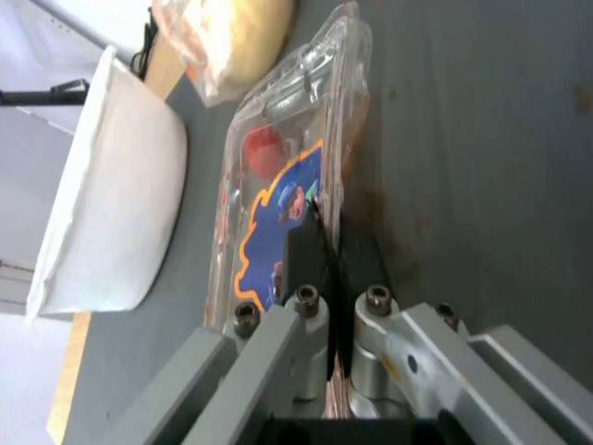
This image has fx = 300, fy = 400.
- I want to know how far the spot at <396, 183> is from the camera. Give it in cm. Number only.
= 13.6
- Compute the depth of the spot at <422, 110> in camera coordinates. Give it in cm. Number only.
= 13.4
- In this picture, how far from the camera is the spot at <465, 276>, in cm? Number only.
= 10.7
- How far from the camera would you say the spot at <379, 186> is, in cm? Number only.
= 14.2
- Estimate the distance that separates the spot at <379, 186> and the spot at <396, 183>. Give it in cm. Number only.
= 0.9
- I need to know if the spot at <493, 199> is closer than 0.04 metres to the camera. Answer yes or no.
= No
